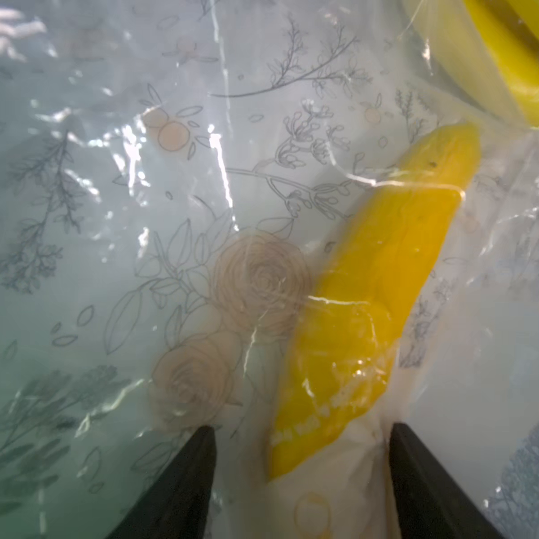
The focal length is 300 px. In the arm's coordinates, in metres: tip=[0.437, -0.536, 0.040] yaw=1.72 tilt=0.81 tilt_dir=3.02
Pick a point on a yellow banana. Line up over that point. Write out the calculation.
Yellow banana: pixel (525, 66)
Going straight down, the gripper lands at: (288, 430)
Error right in the image ≈ 0.103 m
Error up in the image ≈ 0.144 m
Image right, in the arm's axes = (cos(yaw), sin(yaw)) = (cos(1.72), sin(1.72)) = (-0.149, 0.989)
Image up, in the arm's axes = (-sin(yaw), cos(yaw)) = (-0.989, -0.149)
Move = error right × image right + error up × image up = 0.103 × (-0.149, 0.989) + 0.144 × (-0.989, -0.149) = (-0.158, 0.080) m
Goal = tip + move = (0.437, -0.536) + (-0.158, 0.080) = (0.279, -0.456) m
Length of the move = √((-0.158)² + 0.080²) = 0.177 m
Lined up before the move (within 0.02 m)? 0.177 ≥ 0.02, so no
